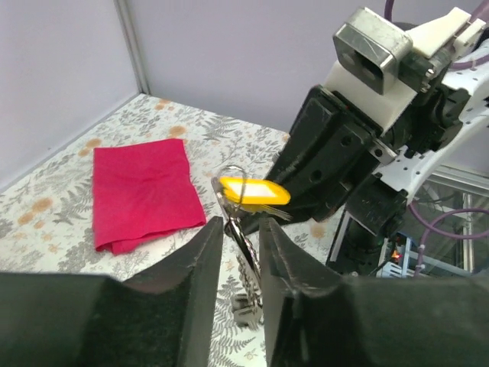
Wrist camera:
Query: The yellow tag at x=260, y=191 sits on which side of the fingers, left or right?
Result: Right
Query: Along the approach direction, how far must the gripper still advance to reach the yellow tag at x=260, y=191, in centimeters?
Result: 4.6 centimeters
